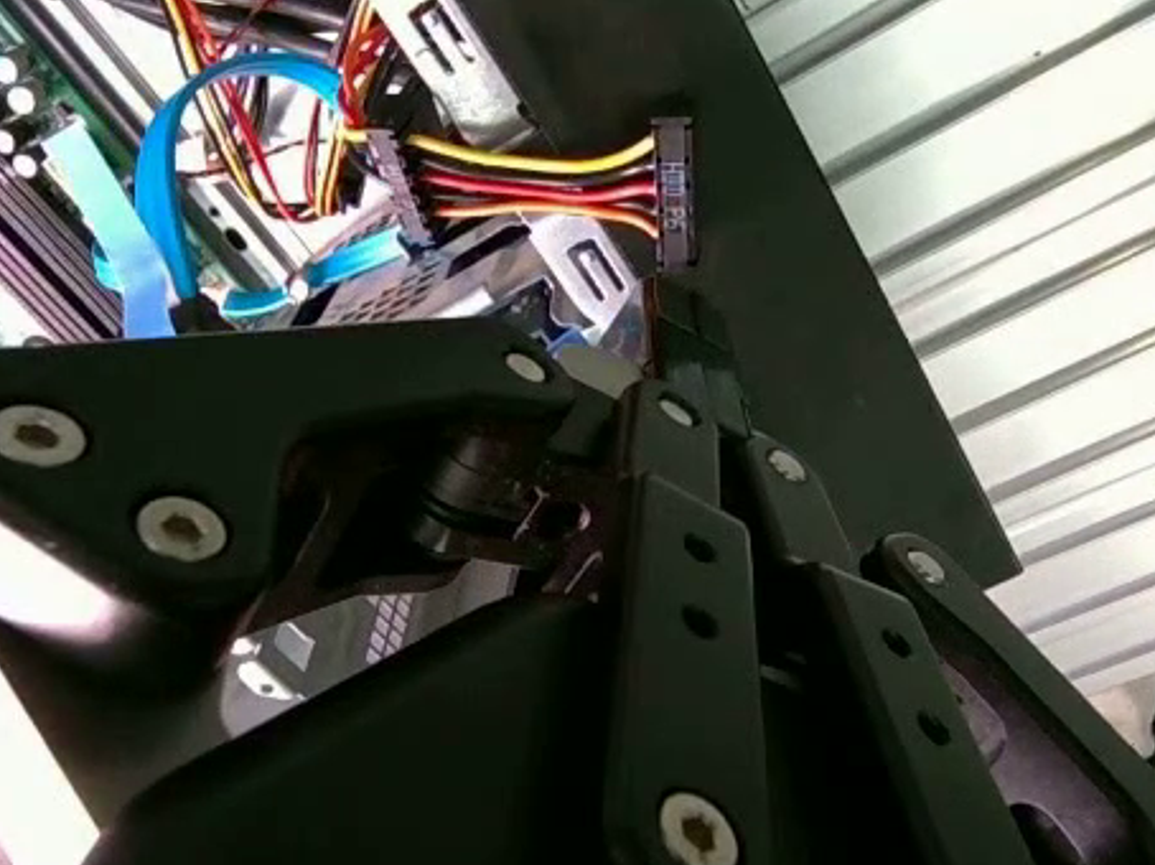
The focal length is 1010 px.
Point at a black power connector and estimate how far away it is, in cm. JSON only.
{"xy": [672, 194], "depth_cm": 15.4}
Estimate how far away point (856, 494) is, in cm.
20.2
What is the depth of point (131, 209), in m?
0.15
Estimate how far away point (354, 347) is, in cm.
10.1
